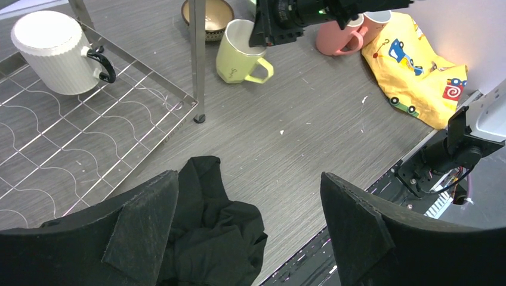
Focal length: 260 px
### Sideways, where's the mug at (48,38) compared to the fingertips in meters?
left 0.281 m

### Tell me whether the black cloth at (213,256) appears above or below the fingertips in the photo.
below

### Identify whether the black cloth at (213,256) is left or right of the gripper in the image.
left

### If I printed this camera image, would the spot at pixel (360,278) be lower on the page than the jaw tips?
yes

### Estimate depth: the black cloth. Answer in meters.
0.311 m

